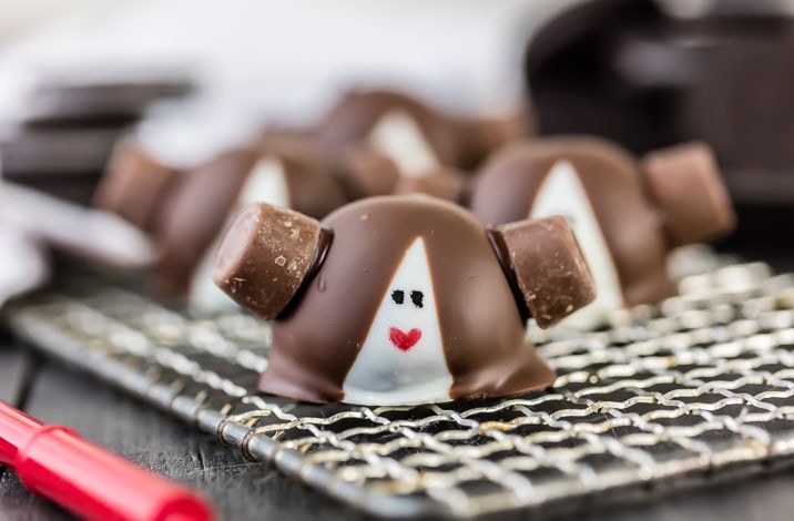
Input: I'd like to know the distance between the white chocolate triangle at (394, 363) and the chocolate truffle at (400, 298). (Unit: centimetres) Roughly is fine. Write numbers in words.
Output: One centimetre.
Input: Report the depth value at the chocolate truffle at (400, 298). (Unit: centimetres) Roughly is fine. Write numbers in words.
Output: Twenty-two centimetres.
Input: How far does the camera sit from the caramel candy piece at (267, 257) in centimetres? Roughly is fine. Write numbers in words.
Output: Twenty-two centimetres.
Input: What's the z-distance of the white chocolate triangle at (394, 363) from the camera in centimetres? Roughly is fine. Write numbers in words.
Output: Twenty-two centimetres.
Input: Checking: how far is the surface at (414, 341) from my camera right now in centimetres? Roughly is fine. Write numbers in words.
Output: Twenty-two centimetres.
Input: i need the depth for the surface at (298, 369)
(Unit: centimetres) Roughly is fine. Write numbers in words.
Output: Twenty-two centimetres.
Input: The surface at (317, 310) — depth in centimetres? Roughly is fine. Write numbers in words.
Output: Twenty-two centimetres.
